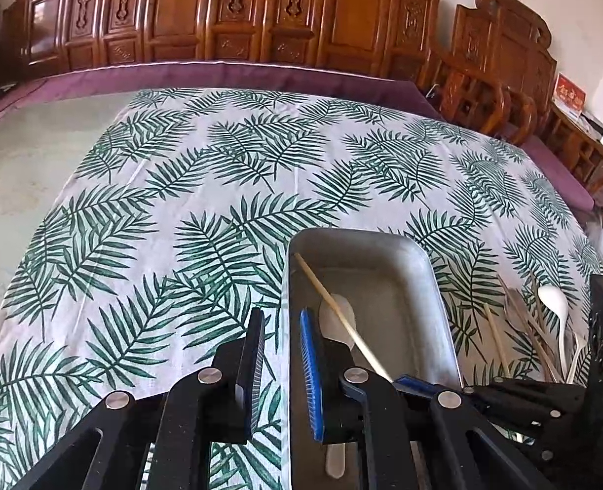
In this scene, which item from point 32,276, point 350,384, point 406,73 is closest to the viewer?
point 350,384

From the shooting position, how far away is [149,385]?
0.19 metres

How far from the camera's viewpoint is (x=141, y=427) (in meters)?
0.06

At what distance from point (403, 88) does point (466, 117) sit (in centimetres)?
31.5

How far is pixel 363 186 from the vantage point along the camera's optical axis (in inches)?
14.92

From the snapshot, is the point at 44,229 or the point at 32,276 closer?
the point at 32,276

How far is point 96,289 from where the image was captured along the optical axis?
0.23 metres

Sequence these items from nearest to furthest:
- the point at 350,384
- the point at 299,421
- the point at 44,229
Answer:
the point at 350,384 < the point at 299,421 < the point at 44,229

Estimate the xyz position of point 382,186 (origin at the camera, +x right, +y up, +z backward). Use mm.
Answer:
(107, 77, -387)

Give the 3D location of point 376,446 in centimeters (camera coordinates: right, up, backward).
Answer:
(1.7, -4.3, -5.3)

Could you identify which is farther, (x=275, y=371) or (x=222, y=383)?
(x=275, y=371)

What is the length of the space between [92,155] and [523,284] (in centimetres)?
61.6

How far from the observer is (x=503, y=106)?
0.62 metres

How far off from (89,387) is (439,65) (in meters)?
1.30

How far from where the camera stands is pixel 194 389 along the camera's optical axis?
0.07m

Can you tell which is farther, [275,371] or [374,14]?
[374,14]

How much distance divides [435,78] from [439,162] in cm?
77.1

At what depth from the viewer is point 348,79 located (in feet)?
3.19

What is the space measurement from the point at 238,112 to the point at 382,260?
349mm

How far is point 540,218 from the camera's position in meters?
0.43

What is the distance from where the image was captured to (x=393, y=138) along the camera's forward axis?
48.7 centimetres

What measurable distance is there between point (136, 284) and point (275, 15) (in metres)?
1.12

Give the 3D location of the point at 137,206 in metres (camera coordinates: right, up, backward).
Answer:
(-0.179, 0.042, -0.296)
